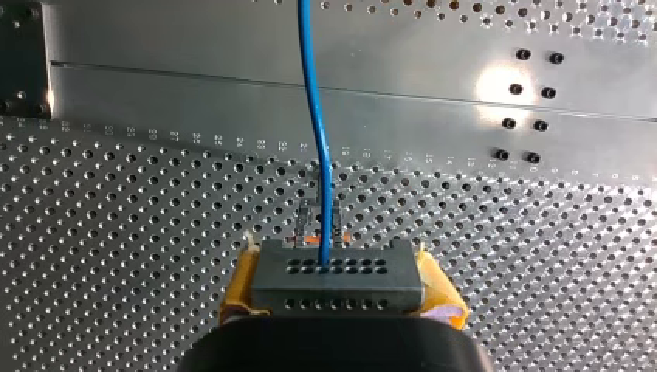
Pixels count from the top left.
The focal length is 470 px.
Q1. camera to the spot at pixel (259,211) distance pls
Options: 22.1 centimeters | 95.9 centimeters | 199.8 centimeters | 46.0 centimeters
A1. 46.0 centimeters

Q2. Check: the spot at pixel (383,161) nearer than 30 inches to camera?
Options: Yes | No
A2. Yes

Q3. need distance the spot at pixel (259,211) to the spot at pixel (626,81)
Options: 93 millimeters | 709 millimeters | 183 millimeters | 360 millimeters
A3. 360 millimeters

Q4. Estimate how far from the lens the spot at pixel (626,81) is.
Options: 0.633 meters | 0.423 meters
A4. 0.423 meters

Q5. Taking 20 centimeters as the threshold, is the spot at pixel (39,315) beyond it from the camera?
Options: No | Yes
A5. Yes

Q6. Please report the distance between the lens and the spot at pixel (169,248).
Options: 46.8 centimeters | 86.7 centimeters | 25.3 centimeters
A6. 46.8 centimeters

